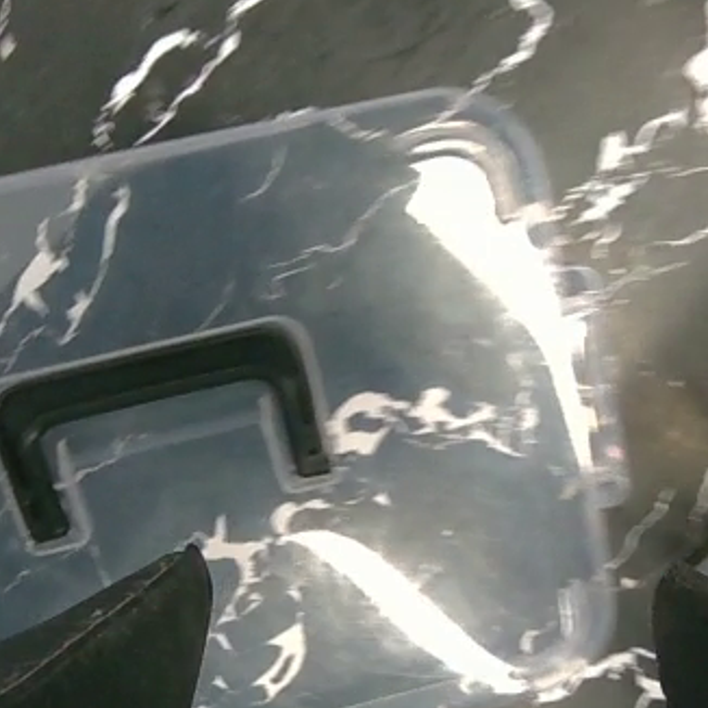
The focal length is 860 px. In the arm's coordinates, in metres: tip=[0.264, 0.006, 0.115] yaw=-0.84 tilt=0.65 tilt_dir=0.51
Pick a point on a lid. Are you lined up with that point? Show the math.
Lid: pixel (289, 346)
Going straight down, the gripper lands at: (374, 456)
Error right in the image ≈ -0.023 m
Error up in the image ≈ 0.034 m
Image right, in the arm's axes = (cos(yaw), sin(yaw)) = (cos(-0.84), sin(-0.84)) = (0.667, -0.745)
Image up, in the arm's axes = (-sin(yaw), cos(yaw)) = (0.745, 0.667)
Move = error right × image right + error up × image up = -0.023 × (0.667, -0.745) + 0.034 × (0.745, 0.667) = (0.010, 0.040) m
Target = tip + move = (0.264, 0.006) + (0.010, 0.040) = (0.274, 0.046) m
Length of the move = √(0.010² + 0.040²) = 0.041 m
Lined up (within 0.02 m)? 0.041 ≥ 0.02, so no
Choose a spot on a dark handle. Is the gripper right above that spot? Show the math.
Dark handle: pixel (40, 402)
Going straight down, the gripper lands at: (374, 456)
Error right in the image ≈ -0.083 m
Error up in the image ≈ 0.022 m
Image right, in the arm's axes = (cos(yaw), sin(yaw)) = (cos(-0.84), sin(-0.84)) = (0.667, -0.745)
Image up, in the arm's axes = (-sin(yaw), cos(yaw)) = (0.745, 0.667)
Move = error right × image right + error up × image up = -0.083 × (0.667, -0.745) + 0.022 × (0.745, 0.667) = (-0.039, 0.077) m
Target = tip + move = (0.264, 0.006) + (-0.039, 0.077) = (0.225, 0.083) m
Length of the move = √((-0.039)² + 0.077²) = 0.086 m
Lined up (within 0.02 m)? 0.086 ≥ 0.02, so no
